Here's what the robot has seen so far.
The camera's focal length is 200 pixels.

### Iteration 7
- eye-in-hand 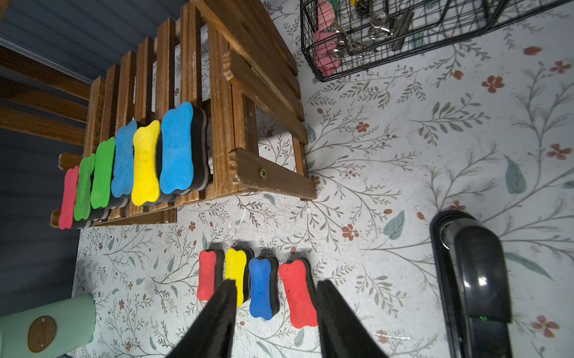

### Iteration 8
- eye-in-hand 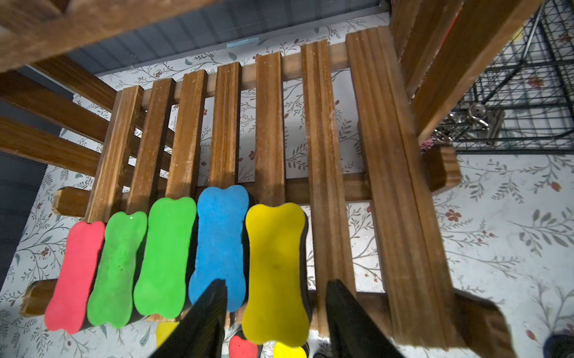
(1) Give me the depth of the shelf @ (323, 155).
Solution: roughly 14.9cm
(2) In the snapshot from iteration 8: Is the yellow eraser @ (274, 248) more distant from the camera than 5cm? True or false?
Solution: true
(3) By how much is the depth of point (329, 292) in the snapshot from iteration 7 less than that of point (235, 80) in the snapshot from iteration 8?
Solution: 11.1cm
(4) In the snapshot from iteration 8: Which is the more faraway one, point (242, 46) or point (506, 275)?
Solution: point (242, 46)
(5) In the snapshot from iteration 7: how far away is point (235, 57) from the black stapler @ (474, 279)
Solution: roughly 24.3cm
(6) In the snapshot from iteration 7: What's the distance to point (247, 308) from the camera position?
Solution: roughly 30.2cm
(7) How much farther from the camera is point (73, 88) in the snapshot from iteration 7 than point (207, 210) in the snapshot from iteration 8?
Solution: 16.6cm
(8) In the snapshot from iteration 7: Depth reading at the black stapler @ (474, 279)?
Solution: roughly 15.2cm
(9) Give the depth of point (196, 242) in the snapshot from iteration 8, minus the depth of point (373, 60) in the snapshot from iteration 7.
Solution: -13.4cm
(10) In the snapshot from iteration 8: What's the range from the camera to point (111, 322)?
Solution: roughly 13.3cm
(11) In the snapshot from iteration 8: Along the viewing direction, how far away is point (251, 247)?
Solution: roughly 12.2cm
